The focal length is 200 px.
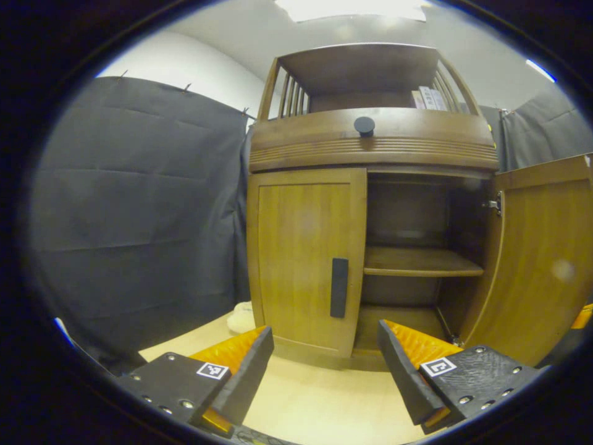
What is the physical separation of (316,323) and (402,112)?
1.883 feet

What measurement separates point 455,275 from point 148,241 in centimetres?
136.3

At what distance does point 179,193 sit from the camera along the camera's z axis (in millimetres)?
1118

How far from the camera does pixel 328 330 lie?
39.9cm

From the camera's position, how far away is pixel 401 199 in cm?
64.6

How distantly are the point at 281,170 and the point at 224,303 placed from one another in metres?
1.335

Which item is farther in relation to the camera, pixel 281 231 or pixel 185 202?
pixel 185 202

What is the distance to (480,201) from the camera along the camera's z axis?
315mm

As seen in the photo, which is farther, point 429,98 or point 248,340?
point 429,98

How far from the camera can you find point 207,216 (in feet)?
4.294

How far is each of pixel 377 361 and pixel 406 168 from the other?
24.99 inches

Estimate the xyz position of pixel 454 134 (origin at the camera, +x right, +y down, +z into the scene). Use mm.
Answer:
(315, -210, 267)

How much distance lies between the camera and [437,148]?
28.8 cm

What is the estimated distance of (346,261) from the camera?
352mm

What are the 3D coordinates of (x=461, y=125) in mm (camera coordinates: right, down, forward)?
(338, -240, 257)

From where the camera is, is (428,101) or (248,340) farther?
(428,101)

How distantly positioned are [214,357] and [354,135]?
0.437 metres

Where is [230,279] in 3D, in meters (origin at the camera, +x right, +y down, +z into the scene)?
(-0.518, 0.496, 1.418)

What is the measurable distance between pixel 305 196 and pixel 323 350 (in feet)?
1.441

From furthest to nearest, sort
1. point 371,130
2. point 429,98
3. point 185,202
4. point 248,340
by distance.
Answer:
point 185,202, point 429,98, point 371,130, point 248,340

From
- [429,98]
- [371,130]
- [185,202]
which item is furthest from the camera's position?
[185,202]

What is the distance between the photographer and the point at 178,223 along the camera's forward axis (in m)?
1.112

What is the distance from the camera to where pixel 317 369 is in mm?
446
